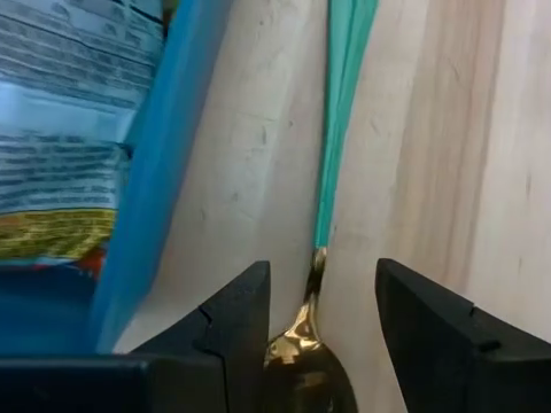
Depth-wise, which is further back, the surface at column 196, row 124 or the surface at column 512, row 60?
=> surface at column 512, row 60
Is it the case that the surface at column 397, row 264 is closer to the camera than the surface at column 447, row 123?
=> yes
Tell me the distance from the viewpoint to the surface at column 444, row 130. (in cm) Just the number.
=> 13.6
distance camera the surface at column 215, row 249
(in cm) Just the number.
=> 12.2
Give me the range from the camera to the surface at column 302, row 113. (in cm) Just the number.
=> 13.0
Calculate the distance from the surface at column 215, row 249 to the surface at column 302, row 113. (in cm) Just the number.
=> 5.6
